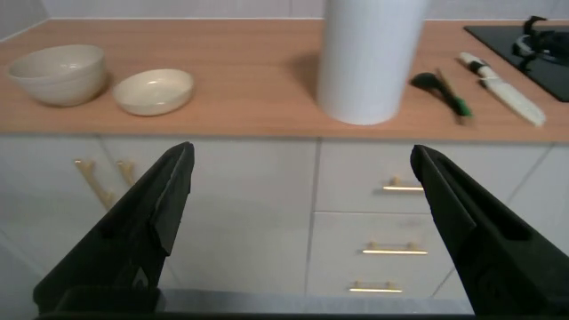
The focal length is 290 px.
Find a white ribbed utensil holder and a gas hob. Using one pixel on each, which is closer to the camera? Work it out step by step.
White ribbed utensil holder: at (369, 54), depth ≈ 37.7 cm
Gas hob: at (529, 44), depth ≈ 66.7 cm
Compare the depths: 37.7 < 66.7
Answer: white ribbed utensil holder
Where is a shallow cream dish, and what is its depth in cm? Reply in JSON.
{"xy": [153, 91], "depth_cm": 53.3}
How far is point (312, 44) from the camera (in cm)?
70.8
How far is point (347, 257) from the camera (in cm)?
74.0
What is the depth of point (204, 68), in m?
0.602
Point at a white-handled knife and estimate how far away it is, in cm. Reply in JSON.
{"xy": [502, 86], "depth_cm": 52.8}
